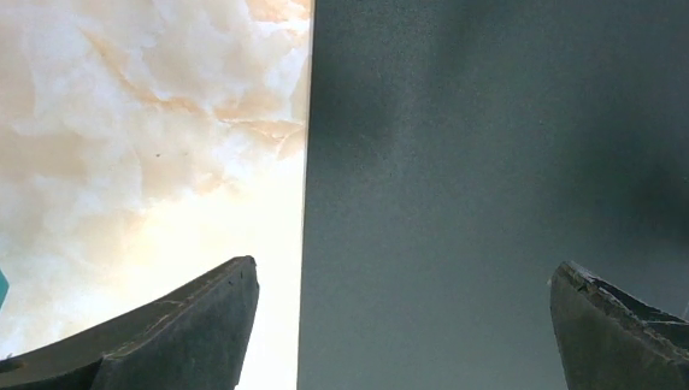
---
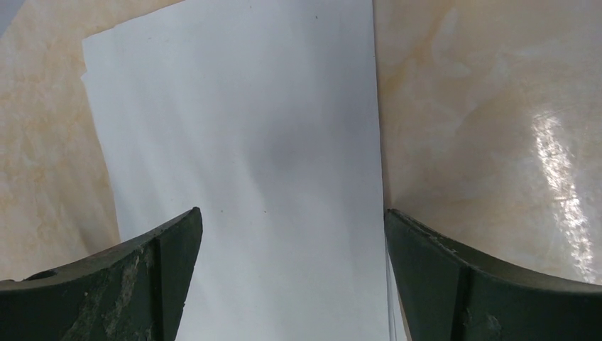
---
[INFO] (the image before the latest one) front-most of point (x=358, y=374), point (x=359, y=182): point (x=359, y=182)
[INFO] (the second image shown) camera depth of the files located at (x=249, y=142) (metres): 0.178
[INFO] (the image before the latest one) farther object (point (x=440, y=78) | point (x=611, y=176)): point (x=611, y=176)
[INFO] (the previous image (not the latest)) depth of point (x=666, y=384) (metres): 0.077
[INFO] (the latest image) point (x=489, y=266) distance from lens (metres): 0.081
